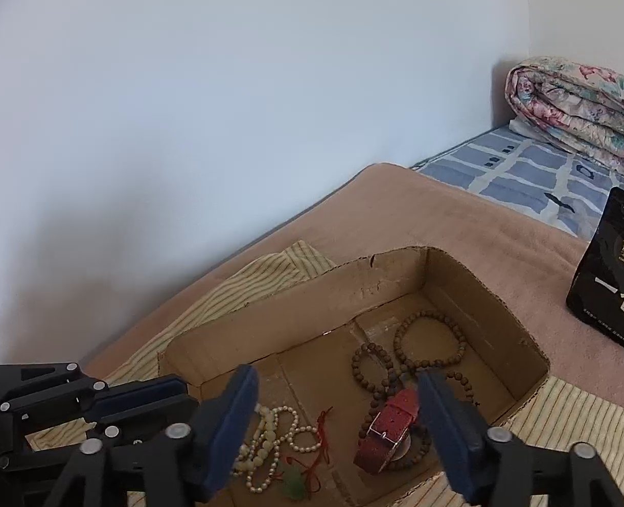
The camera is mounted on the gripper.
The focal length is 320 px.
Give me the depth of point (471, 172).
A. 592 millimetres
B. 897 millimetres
A
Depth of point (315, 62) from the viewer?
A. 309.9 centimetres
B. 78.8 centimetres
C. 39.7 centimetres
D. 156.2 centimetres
C
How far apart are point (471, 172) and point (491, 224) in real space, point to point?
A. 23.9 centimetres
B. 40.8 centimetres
A
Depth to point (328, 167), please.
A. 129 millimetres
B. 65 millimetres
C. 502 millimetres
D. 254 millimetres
C
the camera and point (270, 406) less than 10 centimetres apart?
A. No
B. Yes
A
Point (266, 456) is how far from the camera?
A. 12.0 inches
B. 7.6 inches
B
